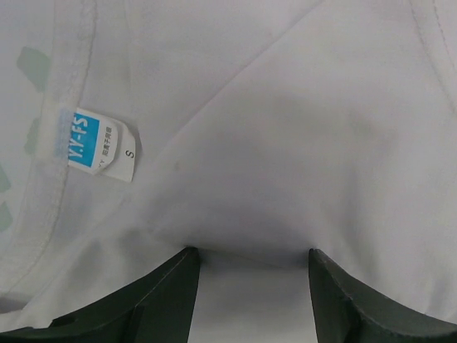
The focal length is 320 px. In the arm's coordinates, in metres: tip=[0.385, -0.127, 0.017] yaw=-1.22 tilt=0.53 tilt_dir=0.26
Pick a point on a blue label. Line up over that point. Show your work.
Blue label: pixel (85, 126)
Spot straight below the gripper: (252, 251)
Gap right in the picture ≈ -0.068 m
Gap up in the picture ≈ 0.057 m
Picture right, in the arm's axes = (cos(yaw), sin(yaw)) = (cos(-1.22), sin(-1.22)) = (0.344, -0.939)
Picture up, in the arm's axes = (-sin(yaw), cos(yaw)) = (0.939, 0.344)
Move = gap right × picture right + gap up × picture up = -0.068 × (0.344, -0.939) + 0.057 × (0.939, 0.344) = (0.030, 0.083) m
Target = tip + move = (0.385, -0.127) + (0.030, 0.083) = (0.415, -0.044) m
Length of the move = √(0.030² + 0.083²) = 0.088 m
Lined up before the move (within 0.02 m)? 0.088 ≥ 0.02, so no
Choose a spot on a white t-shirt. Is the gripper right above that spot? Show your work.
White t-shirt: pixel (354, 130)
Spot straight below the gripper: (252, 251)
Gap right in the picture ≈ 0.044 m
Gap up in the picture ≈ 0.055 m
Picture right, in the arm's axes = (cos(yaw), sin(yaw)) = (cos(-1.22), sin(-1.22)) = (0.344, -0.939)
Picture up, in the arm's axes = (-sin(yaw), cos(yaw)) = (0.939, 0.344)
Move = gap right × picture right + gap up × picture up = 0.044 × (0.344, -0.939) + 0.055 × (0.939, 0.344) = (0.067, -0.022) m
Target = tip + move = (0.385, -0.127) + (0.067, -0.022) = (0.452, -0.149) m
Length of the move = √(0.067² + (-0.022)²) = 0.071 m
Lined up (within 0.02 m)? 0.071 ≥ 0.02, so no
